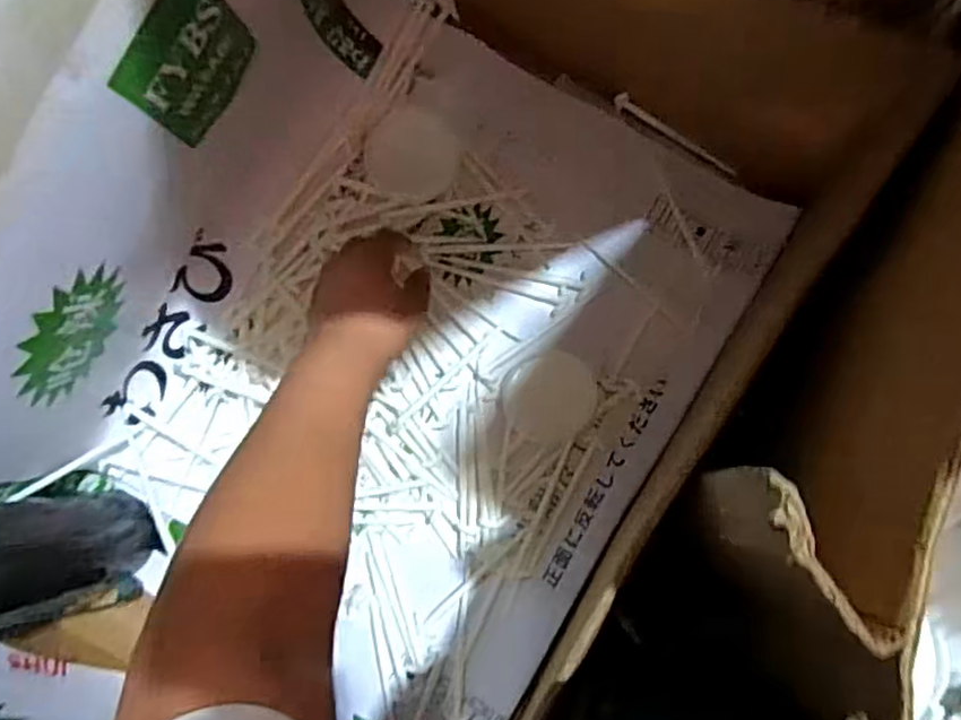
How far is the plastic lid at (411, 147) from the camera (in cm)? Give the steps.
Edge pixels: (362, 153), (461, 153)
True size ~ 8.8 cm
Size in the image = 461 - 362 = 99 px
Focal length ~ 730 px
Distance from the camera = focal length * true size / size in the image = 730 * 8.8 / 99 = 64.9 cm
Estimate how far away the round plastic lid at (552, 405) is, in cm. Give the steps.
Edge pixels: (578, 358), (524, 439)
True size ~ 8.7 cm
Size in the image = sqrt((578 - 524)**2 + (439 - 358)**2) = 97 px
Distance from the camera = focal length * true size / size in the image = 730 * 8.7 / 97 = 65.5 cm
